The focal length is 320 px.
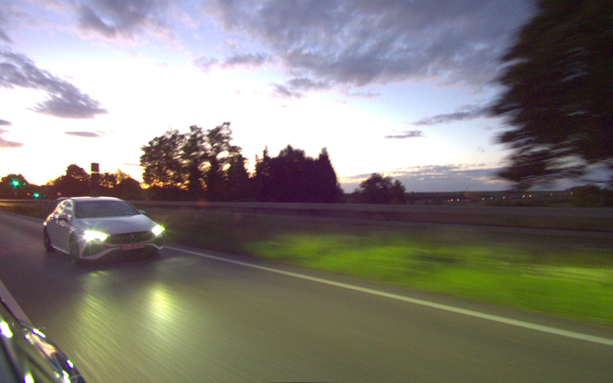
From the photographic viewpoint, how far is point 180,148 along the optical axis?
144 ft

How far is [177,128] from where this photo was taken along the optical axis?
42.1 meters

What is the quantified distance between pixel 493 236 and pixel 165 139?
43377mm

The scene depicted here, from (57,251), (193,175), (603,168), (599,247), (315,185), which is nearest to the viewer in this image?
(599,247)

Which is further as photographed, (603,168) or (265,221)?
(603,168)

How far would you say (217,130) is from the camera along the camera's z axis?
123ft

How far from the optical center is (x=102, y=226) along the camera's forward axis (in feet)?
26.7

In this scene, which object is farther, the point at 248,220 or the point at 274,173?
the point at 274,173

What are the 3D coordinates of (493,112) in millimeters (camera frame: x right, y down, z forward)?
(10189, -4020, 16904)

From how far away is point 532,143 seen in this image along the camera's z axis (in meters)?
17.3

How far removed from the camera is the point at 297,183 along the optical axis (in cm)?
3545

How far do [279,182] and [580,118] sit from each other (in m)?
27.5

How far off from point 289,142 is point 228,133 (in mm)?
7577

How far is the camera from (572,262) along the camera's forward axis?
17.4ft

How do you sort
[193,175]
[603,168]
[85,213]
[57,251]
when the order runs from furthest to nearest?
[193,175] > [603,168] > [85,213] > [57,251]

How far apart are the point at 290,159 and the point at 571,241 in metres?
32.6

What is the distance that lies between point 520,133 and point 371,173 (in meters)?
46.7

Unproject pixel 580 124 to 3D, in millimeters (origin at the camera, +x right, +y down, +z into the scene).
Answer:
(12107, -2763, 13821)

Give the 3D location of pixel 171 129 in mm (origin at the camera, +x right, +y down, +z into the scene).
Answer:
(-17321, -7876, 42339)

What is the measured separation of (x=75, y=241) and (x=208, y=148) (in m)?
28.5

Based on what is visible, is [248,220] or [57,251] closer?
[57,251]

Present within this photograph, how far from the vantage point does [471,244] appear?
5698 millimetres

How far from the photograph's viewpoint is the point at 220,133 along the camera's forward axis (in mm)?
39384
